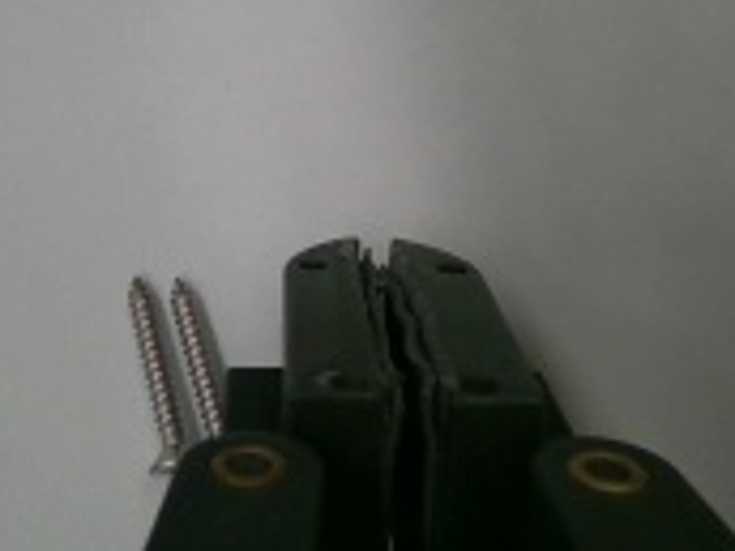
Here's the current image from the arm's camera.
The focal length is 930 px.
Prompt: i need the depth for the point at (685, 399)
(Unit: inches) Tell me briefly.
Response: The camera is separated from the point at (685, 399) by 4.5in.

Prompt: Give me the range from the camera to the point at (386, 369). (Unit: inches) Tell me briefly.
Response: Measured from the camera, the point at (386, 369) is 3.2in away.

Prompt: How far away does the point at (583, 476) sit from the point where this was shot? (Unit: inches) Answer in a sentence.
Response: In camera coordinates, the point at (583, 476) has a depth of 2.8in.

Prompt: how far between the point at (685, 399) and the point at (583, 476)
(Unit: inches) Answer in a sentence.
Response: Measured point to point, the point at (685, 399) and the point at (583, 476) are 1.9in apart.

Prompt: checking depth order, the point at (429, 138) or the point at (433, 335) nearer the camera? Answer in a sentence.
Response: Of the point at (433, 335) and the point at (429, 138), the one nearer the lens is the point at (433, 335).

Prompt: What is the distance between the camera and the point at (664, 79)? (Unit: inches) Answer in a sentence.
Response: From the viewpoint of this photo, the point at (664, 79) is 4.9in away.

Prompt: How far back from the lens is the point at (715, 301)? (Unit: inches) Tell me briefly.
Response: Measured from the camera, the point at (715, 301) is 4.6in away.

